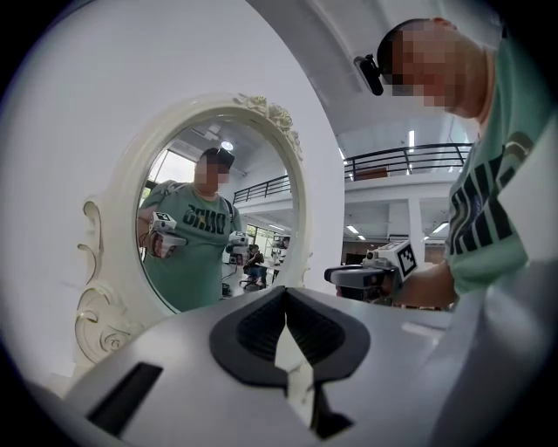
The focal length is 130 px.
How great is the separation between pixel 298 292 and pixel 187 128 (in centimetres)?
35.1

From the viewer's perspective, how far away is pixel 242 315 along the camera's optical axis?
2.43 inches

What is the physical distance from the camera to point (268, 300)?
0.282 feet

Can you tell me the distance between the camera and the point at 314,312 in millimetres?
70

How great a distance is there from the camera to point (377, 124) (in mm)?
3201

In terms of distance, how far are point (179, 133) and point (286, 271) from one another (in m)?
0.484

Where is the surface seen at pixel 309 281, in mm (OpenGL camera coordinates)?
(124, -247, -522)

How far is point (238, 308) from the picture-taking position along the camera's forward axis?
0.069 metres

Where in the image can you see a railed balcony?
[405,161]

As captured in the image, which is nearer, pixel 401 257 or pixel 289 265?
pixel 401 257

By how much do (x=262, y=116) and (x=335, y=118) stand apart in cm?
508.0

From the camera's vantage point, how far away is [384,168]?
2584 millimetres

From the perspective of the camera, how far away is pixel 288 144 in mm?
415

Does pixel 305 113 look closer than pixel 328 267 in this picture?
Yes

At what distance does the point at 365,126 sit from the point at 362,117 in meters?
0.349

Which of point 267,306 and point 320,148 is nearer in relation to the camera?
point 267,306

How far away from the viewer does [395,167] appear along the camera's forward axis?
8.199ft

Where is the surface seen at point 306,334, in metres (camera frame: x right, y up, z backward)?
(0.018, -0.078, -0.075)
